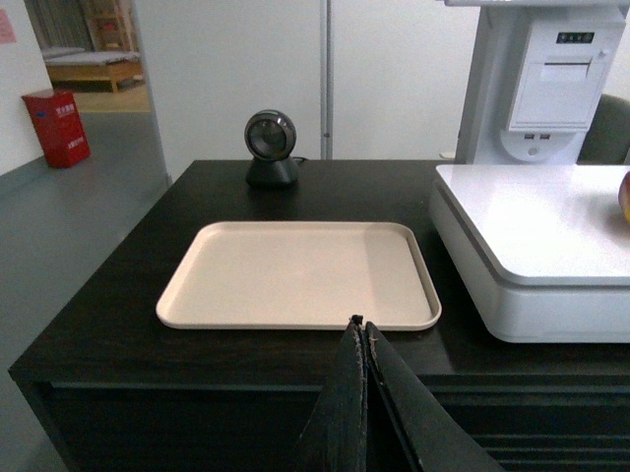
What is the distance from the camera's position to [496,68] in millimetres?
586

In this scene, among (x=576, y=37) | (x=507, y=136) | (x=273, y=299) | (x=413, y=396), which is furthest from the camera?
(x=507, y=136)

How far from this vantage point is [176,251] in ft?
1.81

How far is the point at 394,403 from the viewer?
0.07 meters

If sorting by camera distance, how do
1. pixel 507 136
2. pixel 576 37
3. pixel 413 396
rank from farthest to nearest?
pixel 507 136 > pixel 576 37 > pixel 413 396

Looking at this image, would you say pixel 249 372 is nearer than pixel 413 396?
No

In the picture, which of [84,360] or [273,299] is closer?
[84,360]

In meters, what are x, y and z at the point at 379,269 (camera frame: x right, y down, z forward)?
(0.068, 0.032, 0.499)

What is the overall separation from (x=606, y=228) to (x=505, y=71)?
0.29m

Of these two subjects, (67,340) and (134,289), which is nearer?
(67,340)

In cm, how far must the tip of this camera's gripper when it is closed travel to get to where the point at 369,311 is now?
33.8

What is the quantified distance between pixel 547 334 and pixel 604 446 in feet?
0.47

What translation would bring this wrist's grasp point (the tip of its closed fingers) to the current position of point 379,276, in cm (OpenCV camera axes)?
(5.8, 1.7, 38.7)

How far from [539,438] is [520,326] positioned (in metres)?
0.12

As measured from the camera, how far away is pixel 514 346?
1.274 feet

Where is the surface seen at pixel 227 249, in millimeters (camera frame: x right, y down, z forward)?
(-135, 6, 549)

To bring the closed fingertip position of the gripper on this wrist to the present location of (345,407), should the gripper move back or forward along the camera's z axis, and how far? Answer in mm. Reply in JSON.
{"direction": "back", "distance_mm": 30}

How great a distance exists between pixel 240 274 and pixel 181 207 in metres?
0.24

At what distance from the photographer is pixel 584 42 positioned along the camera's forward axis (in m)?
0.53

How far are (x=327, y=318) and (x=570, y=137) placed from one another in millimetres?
496

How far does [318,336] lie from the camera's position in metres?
0.41

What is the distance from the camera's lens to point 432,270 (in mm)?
500

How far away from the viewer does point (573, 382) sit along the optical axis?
14.20 inches

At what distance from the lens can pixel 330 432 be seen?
0.07 meters

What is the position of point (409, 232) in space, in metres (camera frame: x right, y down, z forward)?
(0.119, -0.018, 0.558)

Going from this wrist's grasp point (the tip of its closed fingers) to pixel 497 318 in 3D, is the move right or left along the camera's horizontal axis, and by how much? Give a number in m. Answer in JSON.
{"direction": "right", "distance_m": 0.152}

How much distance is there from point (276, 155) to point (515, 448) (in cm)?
56.0
